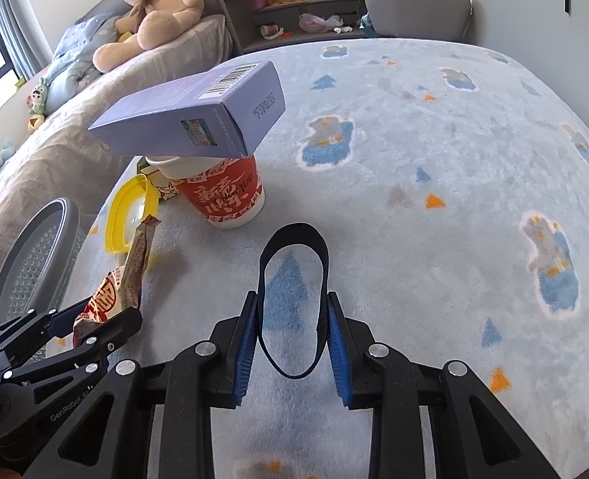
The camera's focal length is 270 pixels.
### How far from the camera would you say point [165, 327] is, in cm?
The depth is 16.5 cm.

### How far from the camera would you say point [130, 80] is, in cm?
Estimated at 66.7 cm.

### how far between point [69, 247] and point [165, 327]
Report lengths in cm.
Around 18.3 cm, point to point.

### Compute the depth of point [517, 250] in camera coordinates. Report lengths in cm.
13.8 cm, roughly.

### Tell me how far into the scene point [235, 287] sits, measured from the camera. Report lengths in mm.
Looks like 172 mm.

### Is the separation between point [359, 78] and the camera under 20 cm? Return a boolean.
False

